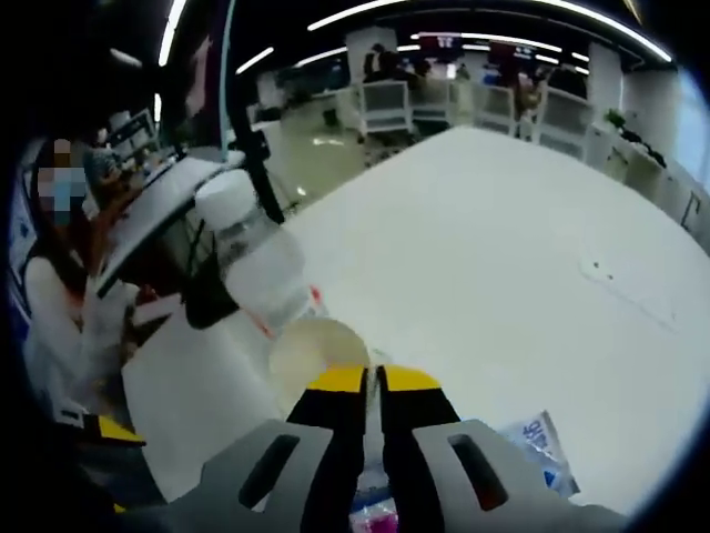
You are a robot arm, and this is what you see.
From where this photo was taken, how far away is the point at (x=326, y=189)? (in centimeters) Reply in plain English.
It's about 208.9 centimeters away.
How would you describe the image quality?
Somewhat blurry, with fisheye distortion and dark corners
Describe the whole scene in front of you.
A grey, black and yellow gripper reaches over a white table holding a clear bottle with a white cap, a pale round object and some small packets. A person with a blurred-out face sits to the left. Behind the table is an office-like room with white chairs, more people and long ceiling lights.
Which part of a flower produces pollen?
The anther
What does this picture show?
It shows a gripper with yellow and black fingers over a white table with a bottle and small packets on it, in a busy indoor room.
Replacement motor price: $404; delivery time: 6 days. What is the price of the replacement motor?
The replacement motor costs $404.
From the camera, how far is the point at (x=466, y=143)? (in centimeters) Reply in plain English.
The point at (x=466, y=143) sits about 58.4 centimeters away.
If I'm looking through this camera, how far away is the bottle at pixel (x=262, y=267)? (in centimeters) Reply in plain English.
About 12.3 centimeters from the camera.
